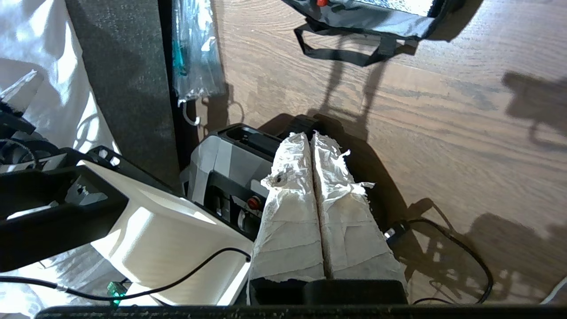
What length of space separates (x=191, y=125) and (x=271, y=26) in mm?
514

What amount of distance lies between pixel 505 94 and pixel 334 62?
330 mm

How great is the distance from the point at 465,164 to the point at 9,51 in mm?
928

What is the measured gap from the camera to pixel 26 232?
221 mm

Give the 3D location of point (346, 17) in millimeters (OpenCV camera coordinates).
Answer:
(97, -233, 457)

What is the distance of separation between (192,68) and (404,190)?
0.66 m

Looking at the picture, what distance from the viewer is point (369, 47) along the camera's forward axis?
0.59 m

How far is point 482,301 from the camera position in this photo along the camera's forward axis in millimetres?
676

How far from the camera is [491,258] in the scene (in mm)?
628

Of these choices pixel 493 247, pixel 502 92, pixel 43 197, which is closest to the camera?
pixel 43 197

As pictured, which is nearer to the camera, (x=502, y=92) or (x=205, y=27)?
(x=502, y=92)

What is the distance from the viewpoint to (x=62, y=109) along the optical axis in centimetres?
64.7

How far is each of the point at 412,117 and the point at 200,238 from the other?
482 millimetres

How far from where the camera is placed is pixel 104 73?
27.56 inches

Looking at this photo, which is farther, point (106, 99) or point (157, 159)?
point (157, 159)

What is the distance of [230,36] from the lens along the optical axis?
78.8cm

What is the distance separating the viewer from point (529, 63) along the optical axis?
458 millimetres

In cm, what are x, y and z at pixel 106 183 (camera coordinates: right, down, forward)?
(-18.9, 2.2, 29.8)

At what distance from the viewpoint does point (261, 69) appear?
772 mm

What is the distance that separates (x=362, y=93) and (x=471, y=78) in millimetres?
207

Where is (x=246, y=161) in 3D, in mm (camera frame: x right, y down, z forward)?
(-76, -2, 561)

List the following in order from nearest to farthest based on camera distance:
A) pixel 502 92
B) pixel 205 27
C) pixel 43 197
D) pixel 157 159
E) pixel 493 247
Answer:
1. pixel 43 197
2. pixel 502 92
3. pixel 493 247
4. pixel 205 27
5. pixel 157 159

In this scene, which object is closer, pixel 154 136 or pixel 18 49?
pixel 18 49
